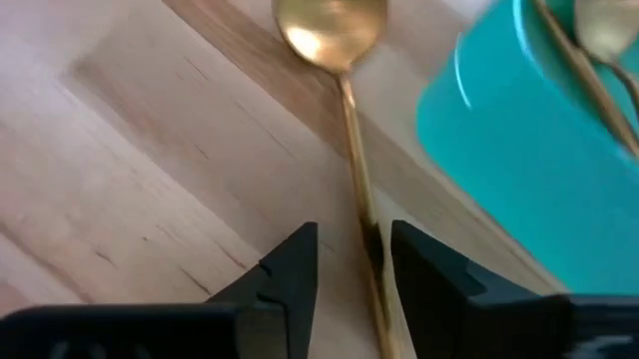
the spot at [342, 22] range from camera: 12.0 cm
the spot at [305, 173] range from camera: 11.6 cm
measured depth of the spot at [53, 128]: 10.7 cm
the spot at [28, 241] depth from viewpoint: 10.3 cm
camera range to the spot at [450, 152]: 11.6 cm
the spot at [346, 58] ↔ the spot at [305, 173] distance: 4.5 cm
